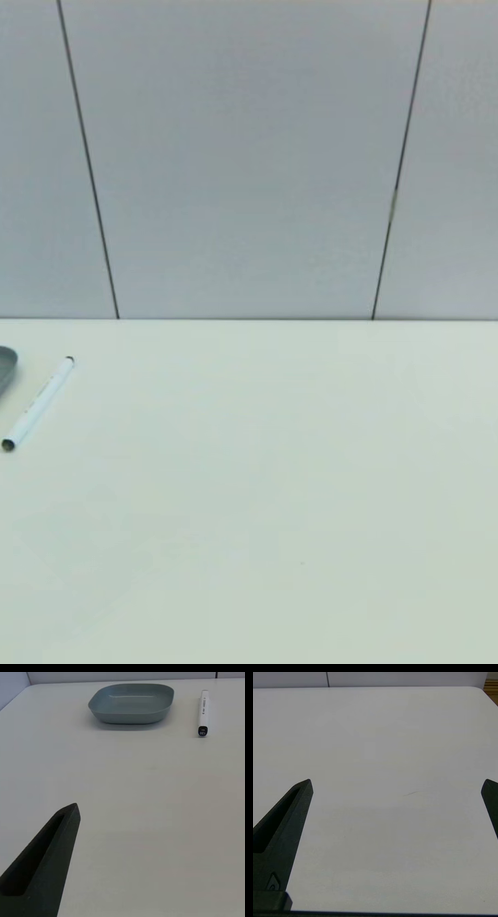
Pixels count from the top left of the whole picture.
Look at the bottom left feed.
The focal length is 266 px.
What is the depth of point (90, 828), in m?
0.26
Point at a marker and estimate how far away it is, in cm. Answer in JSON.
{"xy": [203, 712], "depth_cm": 40.4}
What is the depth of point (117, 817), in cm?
26.5
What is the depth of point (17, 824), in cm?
26.4
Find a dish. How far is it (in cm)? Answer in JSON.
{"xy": [131, 702], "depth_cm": 46.0}
